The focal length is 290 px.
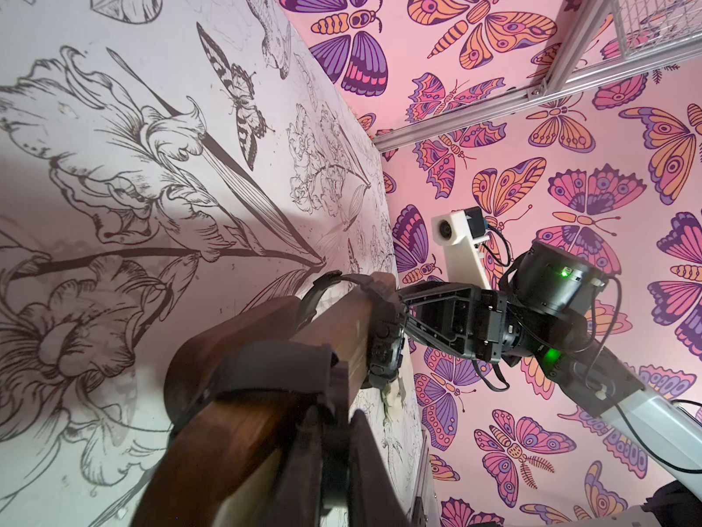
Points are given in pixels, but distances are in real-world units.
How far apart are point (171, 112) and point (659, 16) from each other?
0.817m

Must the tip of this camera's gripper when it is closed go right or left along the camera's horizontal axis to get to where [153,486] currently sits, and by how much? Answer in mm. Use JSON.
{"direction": "left", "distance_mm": 37}

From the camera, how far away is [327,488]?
0.064 meters

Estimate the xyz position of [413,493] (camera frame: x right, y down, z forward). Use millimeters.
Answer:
(119, 417, 587)

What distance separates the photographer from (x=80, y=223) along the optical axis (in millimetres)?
117

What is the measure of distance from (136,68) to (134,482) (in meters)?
0.189

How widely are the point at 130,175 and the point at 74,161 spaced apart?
23 millimetres

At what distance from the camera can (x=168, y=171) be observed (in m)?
0.161

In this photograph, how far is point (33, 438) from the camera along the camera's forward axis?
0.314ft

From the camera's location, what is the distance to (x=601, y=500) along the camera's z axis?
67.6 cm

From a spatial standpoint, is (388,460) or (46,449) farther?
(388,460)

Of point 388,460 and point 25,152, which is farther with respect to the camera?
point 388,460

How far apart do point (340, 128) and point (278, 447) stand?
18.81 inches

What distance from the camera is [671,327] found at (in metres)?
0.628

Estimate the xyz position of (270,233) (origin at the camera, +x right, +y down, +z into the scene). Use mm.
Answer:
(-69, -24, 249)

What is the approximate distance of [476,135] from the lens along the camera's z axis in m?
0.753

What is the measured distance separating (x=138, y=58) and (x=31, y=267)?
0.117 m

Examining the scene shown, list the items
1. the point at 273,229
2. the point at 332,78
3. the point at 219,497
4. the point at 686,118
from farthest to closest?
the point at 686,118
the point at 332,78
the point at 273,229
the point at 219,497

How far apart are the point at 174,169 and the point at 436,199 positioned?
709mm

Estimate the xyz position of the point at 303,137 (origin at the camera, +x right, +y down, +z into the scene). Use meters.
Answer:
(-0.057, -0.139, 0.342)

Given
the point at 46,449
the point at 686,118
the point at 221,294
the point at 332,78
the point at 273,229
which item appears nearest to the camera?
the point at 46,449

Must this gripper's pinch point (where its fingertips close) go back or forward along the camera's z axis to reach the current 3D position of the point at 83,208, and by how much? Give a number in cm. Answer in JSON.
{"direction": "forward", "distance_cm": 2.3}

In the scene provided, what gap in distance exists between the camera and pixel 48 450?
9.9cm

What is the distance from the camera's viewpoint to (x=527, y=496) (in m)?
0.723

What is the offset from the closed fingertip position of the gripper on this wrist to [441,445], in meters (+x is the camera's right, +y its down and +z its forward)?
(0.238, 0.392, 0.691)

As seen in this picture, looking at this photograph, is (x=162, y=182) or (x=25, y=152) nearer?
(x=25, y=152)

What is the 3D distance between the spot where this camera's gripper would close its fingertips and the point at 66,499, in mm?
102
